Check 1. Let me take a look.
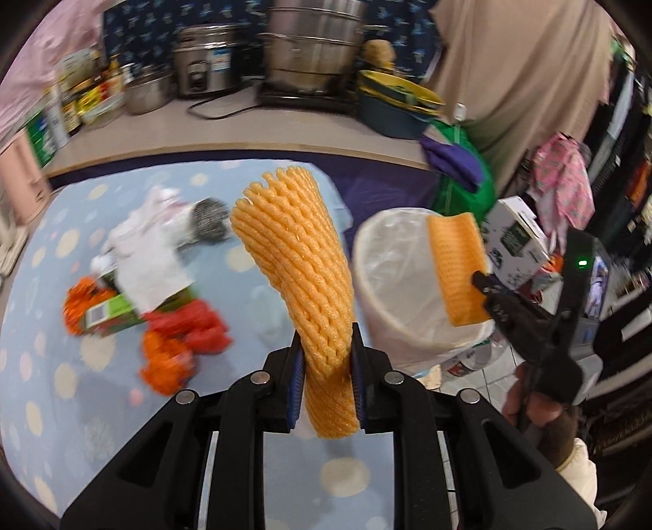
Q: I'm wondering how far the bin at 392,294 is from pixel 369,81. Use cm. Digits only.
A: 52.6
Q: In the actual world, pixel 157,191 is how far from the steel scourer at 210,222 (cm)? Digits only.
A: 8.5
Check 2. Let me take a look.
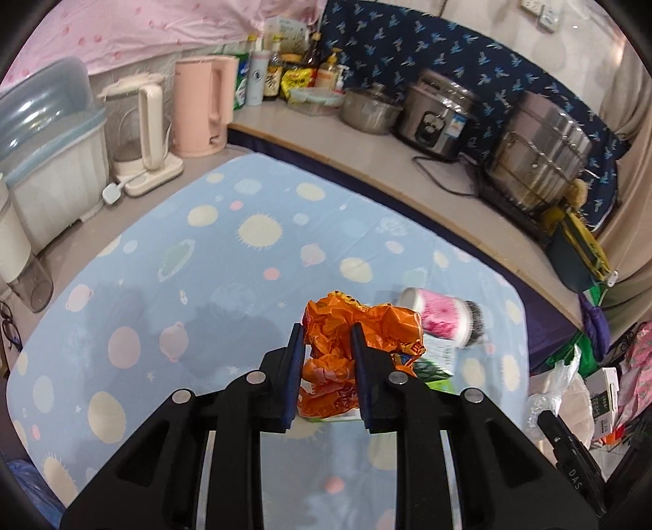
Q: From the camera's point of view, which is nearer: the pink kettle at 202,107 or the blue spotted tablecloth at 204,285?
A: blue spotted tablecloth
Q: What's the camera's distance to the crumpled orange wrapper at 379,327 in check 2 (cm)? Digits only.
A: 12.7
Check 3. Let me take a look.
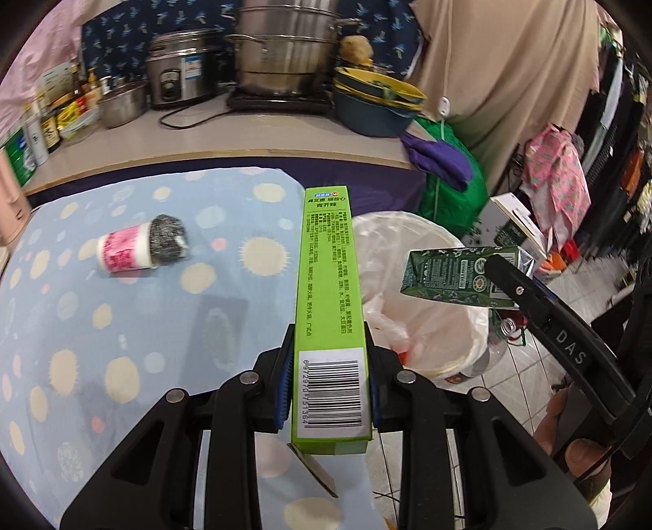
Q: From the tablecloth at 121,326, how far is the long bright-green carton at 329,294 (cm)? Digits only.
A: 27.7
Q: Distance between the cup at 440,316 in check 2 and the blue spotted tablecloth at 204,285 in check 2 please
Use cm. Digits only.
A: 27.8
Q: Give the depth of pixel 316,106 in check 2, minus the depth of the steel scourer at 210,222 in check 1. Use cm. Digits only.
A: 34.7
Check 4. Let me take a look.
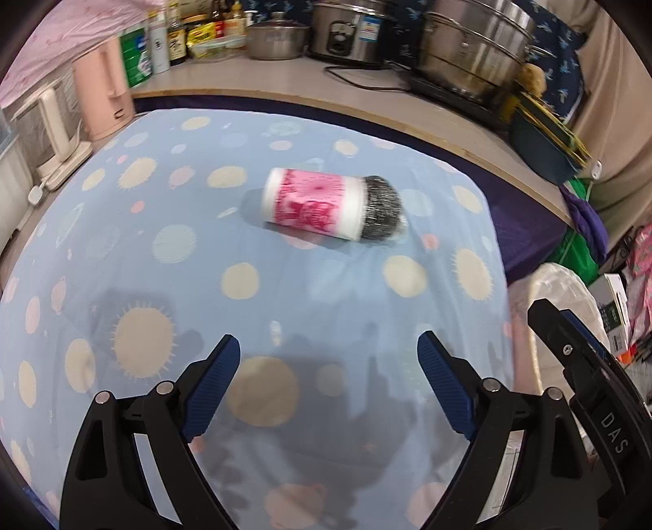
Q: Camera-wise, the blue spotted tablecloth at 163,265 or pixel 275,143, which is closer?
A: blue spotted tablecloth at 163,265
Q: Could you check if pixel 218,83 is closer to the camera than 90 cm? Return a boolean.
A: true
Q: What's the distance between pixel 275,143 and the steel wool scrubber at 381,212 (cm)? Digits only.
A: 19.2
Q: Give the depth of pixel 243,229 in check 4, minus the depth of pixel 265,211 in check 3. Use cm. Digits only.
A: -14.4
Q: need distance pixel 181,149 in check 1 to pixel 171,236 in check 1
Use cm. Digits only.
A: 31.2
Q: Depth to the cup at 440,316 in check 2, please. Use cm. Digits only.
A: 26.6
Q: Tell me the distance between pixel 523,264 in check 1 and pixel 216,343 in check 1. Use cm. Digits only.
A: 89.9
